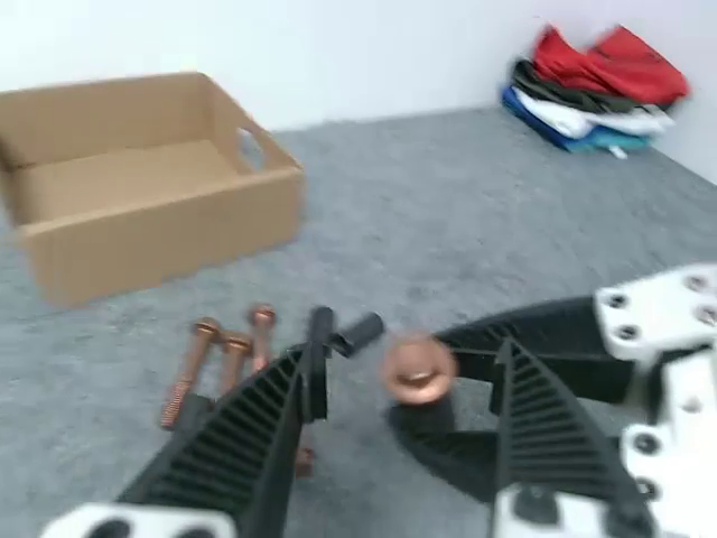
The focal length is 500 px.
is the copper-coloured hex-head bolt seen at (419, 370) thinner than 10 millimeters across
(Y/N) N
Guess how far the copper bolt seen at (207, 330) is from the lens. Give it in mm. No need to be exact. 323
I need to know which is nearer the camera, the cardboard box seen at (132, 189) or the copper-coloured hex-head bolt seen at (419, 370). copper-coloured hex-head bolt
